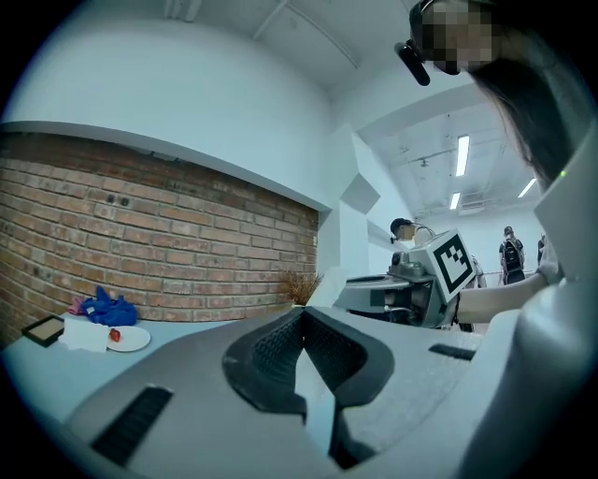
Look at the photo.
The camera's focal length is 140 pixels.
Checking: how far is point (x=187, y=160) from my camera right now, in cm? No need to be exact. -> 46 centimeters
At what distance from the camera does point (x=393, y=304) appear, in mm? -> 131 millimeters
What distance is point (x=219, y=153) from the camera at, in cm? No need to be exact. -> 48 centimeters
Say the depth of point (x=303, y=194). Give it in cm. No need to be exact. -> 77 centimeters
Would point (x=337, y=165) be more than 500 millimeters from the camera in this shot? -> yep
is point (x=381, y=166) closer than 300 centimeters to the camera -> yep
